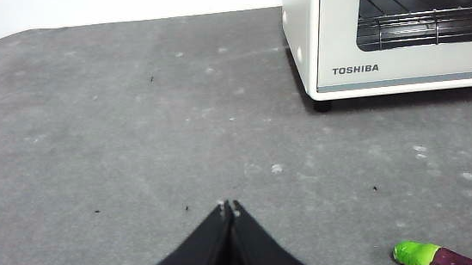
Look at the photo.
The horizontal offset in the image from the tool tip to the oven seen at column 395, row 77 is 15.2 cm right.
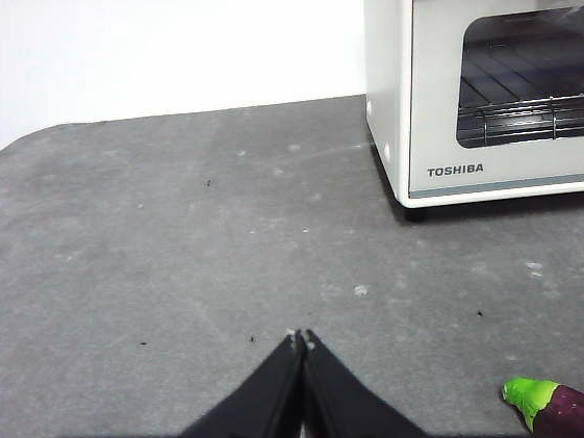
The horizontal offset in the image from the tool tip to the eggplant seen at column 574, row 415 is 11.9 cm right.
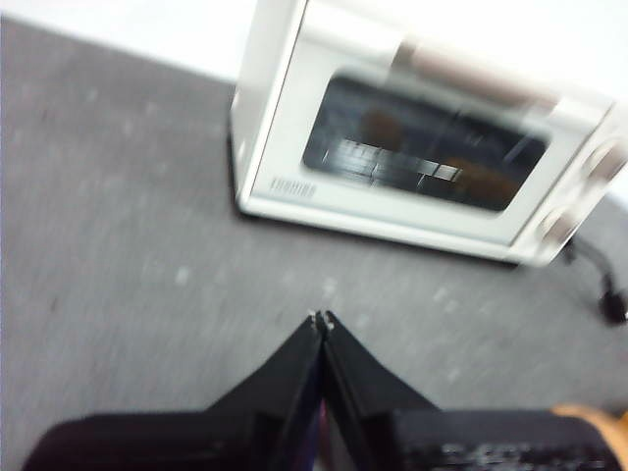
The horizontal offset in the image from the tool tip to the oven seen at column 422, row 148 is 8.7 cm right.
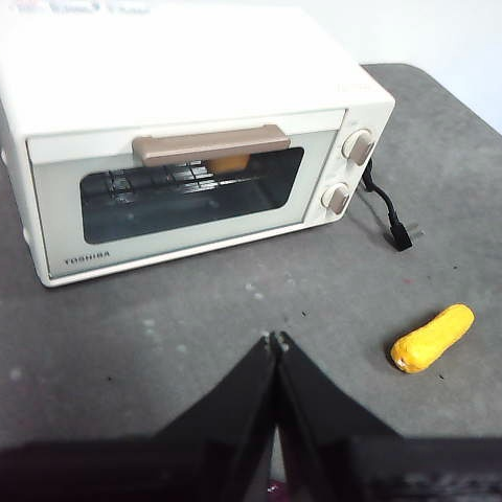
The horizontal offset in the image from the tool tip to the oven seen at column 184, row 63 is 8.4 cm left.
